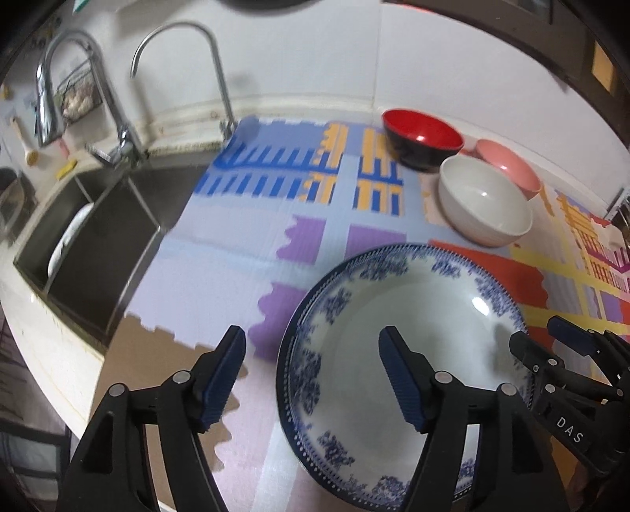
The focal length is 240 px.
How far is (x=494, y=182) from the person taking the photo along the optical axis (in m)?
0.24

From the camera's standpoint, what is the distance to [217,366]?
0.08 m

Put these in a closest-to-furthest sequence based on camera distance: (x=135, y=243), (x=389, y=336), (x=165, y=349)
(x=389, y=336), (x=165, y=349), (x=135, y=243)

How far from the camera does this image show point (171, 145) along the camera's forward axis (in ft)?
1.31

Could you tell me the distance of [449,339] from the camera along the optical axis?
171 mm

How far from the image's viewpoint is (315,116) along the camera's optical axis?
362 millimetres

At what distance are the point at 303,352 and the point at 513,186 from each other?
31.6 centimetres

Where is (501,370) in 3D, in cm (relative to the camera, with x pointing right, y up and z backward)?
(15.6, -8.5, -14.1)

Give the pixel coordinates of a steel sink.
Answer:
(99, 236)

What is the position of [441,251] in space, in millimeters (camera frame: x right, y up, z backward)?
(117, 14, -196)

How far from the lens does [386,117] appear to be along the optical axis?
11.02 inches

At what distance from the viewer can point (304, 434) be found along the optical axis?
0.13m

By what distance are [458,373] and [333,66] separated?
438 millimetres

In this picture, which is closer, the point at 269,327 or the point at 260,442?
the point at 260,442

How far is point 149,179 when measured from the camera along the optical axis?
1.163 feet

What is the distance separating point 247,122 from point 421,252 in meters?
0.34

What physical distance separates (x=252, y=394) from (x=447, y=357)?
156mm

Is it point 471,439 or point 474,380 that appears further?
point 474,380
